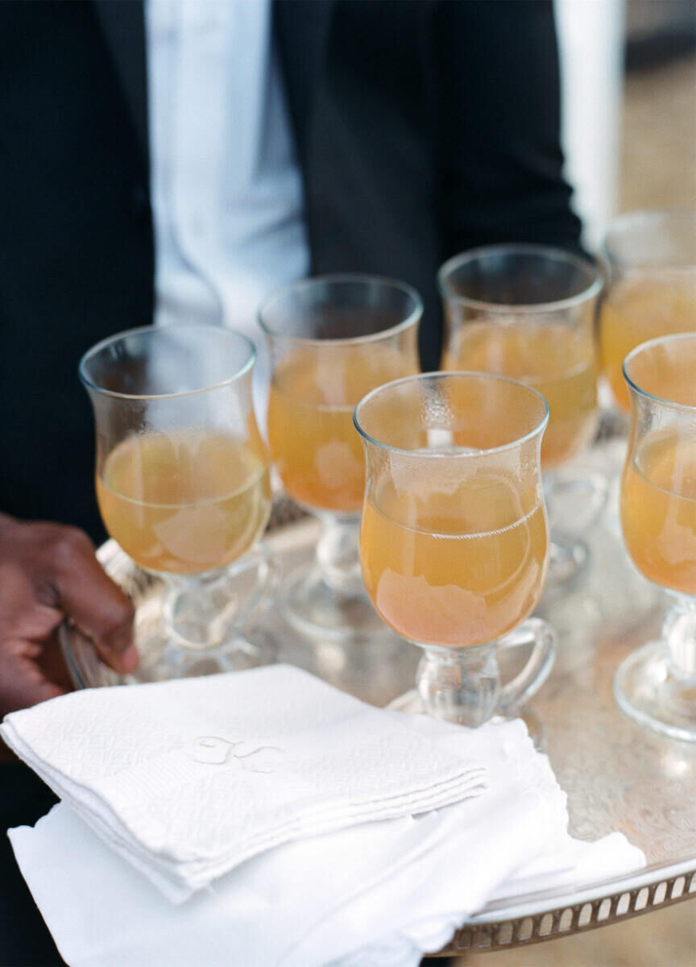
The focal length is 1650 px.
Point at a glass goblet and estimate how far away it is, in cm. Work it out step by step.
Position in the image: (324, 434)
Endpoints: (324, 637), (338, 277)
Size in pixels = √((338 − 324)² + (637 − 277)²) = 360 px
Real size ≈ 15.0 cm
Distance from the camera = focal length × real size / size in pixels = 1650 × 15.0 / 360 = 68.8 cm
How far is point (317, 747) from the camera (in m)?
0.576
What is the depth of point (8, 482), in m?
0.838
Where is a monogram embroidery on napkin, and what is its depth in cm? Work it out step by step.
Position in the image: (232, 753)
Endpoints: (189, 746), (276, 763)
Size in pixels = √((276 − 189)² + (763 − 746)²) = 89 px
Real size ≈ 3.0 cm
Distance from the camera = focal length × real size / size in pixels = 1650 × 3.0 / 89 = 55.6 cm
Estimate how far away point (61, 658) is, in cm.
65.8
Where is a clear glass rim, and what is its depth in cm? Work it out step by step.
Position in the image: (457, 377)
Endpoints: (353, 414), (548, 412)
Size in pixels = √((548 − 353)² + (414 − 412)²) = 195 px
Real size ≈ 7.1 cm
Distance from the camera = focal length × real size / size in pixels = 1650 × 7.1 / 195 = 60.1 cm
